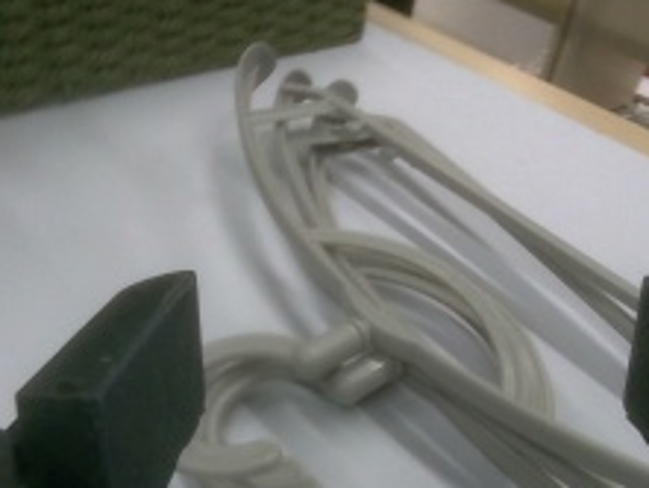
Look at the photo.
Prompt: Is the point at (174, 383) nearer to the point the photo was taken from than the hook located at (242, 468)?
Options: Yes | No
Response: Yes

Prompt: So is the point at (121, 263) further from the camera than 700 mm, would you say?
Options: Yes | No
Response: No

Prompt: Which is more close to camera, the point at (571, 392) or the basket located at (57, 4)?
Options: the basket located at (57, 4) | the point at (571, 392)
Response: the point at (571, 392)

